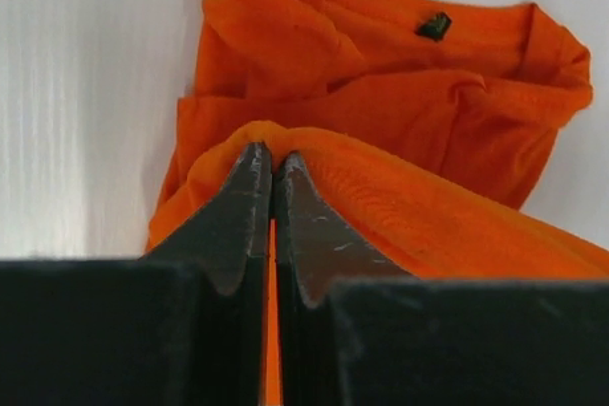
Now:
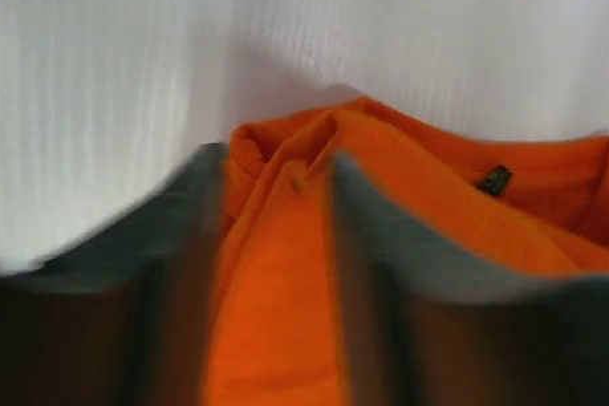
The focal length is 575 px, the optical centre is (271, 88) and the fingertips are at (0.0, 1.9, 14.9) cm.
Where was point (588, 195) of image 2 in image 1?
[518, 54]
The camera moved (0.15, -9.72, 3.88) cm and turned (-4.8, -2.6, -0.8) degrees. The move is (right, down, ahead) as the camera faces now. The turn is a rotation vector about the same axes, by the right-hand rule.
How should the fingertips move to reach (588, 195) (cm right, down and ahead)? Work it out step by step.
Same point in image 1: (518, 54)
Lens distortion: small
Without the rotation = (518, 54) rotated by (4.8, 2.6, 0.8) degrees = (553, 8)
Parallax in y = 8 − 195 = -187 px
Pixels from centre = 8 − 88 = -80 px
Depth = (focal length × move down − pixels from centre × move ahead) ÷ parallax = (575 × (-9.72) − (-80) × 3.88) ÷ (-187) = (-5589 − (-310.4)) ÷ (-187) = -5278.6 ÷ (-187) = 28.2 cm
Right of the camera ≈ 15.7 cm
Down from the camera ≈ 5.3 cm
Offset = (right, down, depth) − fingertips = (15.7, 5.3, 28.2) − (0.0, 1.9, 14.9) = (15.7, 3.4, 13.3) cm
If I closed now, would that point be between the fingertips? no
